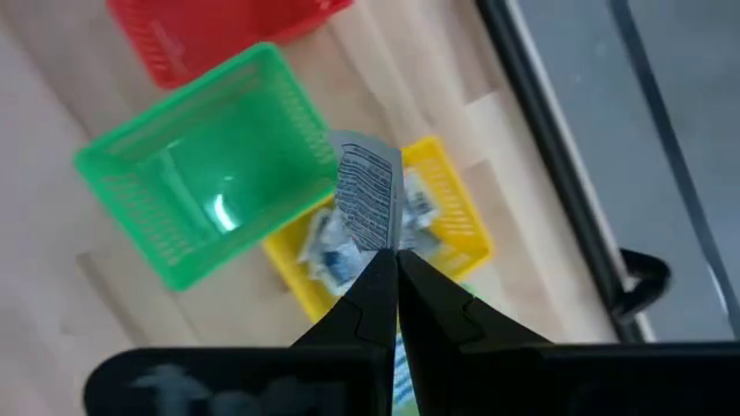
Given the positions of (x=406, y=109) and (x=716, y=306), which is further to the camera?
(x=716, y=306)

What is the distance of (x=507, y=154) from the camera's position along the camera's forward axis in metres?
0.372

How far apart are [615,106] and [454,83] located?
136.7 centimetres

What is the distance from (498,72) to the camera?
0.364 meters

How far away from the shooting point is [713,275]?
1549 millimetres

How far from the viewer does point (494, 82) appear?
14.31 inches

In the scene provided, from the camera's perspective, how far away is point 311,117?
0.272 meters

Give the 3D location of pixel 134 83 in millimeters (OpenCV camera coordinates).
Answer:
(-183, -96, 292)

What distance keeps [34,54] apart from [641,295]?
1.906ft

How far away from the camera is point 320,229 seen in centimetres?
30.4

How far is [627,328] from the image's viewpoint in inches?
15.99

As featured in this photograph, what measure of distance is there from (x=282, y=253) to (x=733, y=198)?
2.036m

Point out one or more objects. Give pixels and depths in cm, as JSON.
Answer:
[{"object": "yellow bin", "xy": [445, 225], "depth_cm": 34.4}, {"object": "empty green bin", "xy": [209, 173], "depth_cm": 30.7}]

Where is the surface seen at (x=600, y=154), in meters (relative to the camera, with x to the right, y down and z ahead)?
(0.866, -0.194, 1.385)

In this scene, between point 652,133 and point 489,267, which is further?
point 652,133

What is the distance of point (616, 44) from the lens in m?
1.385

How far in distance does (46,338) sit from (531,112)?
460 mm

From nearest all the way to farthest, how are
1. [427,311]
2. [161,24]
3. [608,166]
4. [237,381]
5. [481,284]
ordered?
[237,381], [427,311], [161,24], [481,284], [608,166]
